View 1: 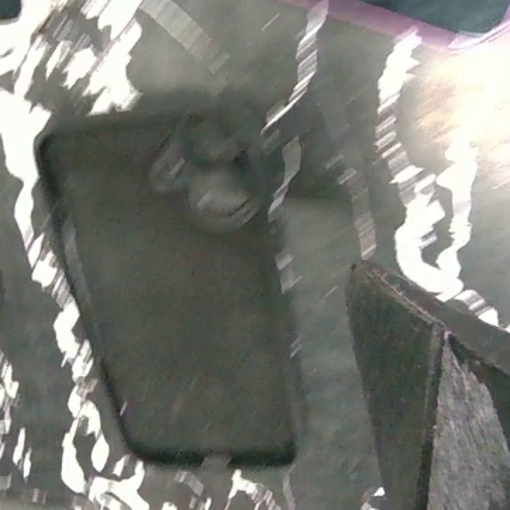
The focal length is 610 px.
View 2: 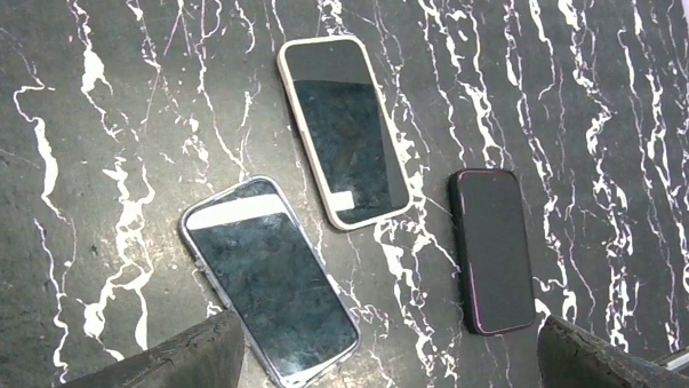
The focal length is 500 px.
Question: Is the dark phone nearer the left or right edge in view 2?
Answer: right

